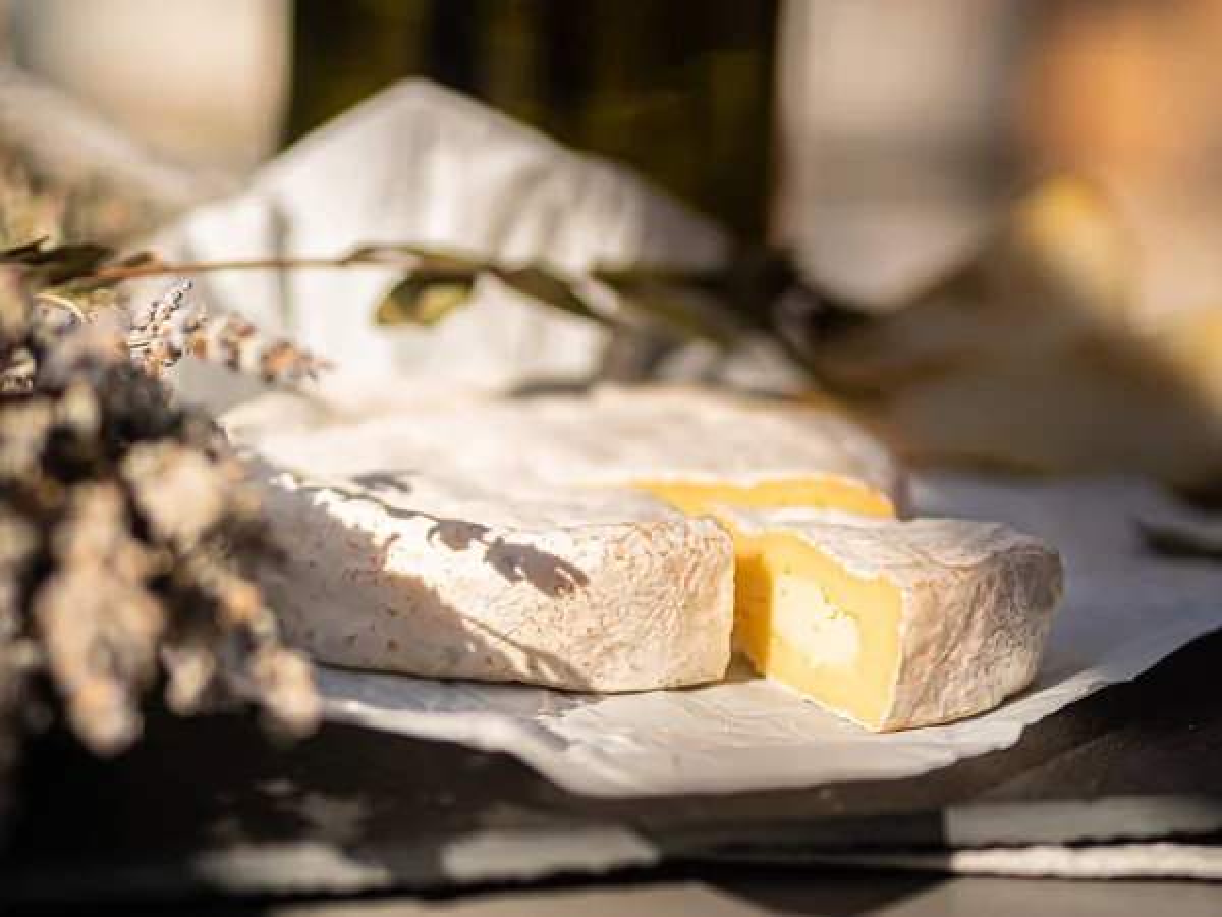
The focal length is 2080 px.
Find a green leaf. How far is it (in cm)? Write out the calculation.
Location: (422, 259)
Edges: (353, 249), (487, 267)
Apparent size = √((487 - 353)² + (267 - 249)²) = 135 px
Real size ≈ 2.7 cm
Depth = focal length · real size / apparent size = 2080 · 2.7 / 135 = 41.6 cm
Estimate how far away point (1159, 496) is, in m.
0.498
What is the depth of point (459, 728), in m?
0.322
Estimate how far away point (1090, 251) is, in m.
0.526
